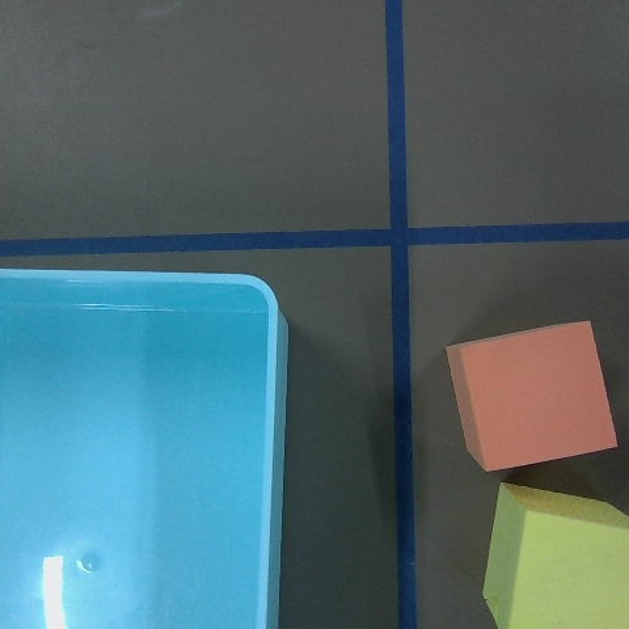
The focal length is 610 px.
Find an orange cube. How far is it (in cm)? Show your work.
Location: (530, 387)
Edges: (519, 333), (544, 460)
Size in pixels = √((544 - 519)² + (460 - 333)²) = 129 px
True size ≈ 6.1 cm
Depth = focal length · true size / size in pixels = 610 · 6.1 / 129 = 28.8 cm
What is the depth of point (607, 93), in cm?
34.6
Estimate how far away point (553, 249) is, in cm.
34.5
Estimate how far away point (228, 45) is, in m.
0.363
